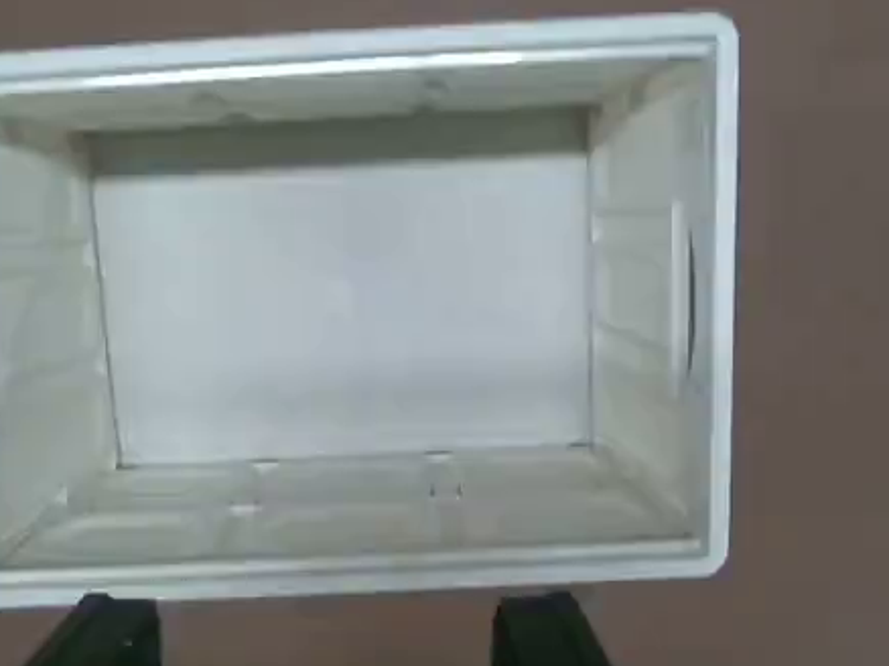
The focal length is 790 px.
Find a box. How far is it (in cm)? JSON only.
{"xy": [327, 311], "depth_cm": 58.3}
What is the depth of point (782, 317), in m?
0.610
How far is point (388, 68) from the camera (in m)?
0.378
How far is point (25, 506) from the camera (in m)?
0.480
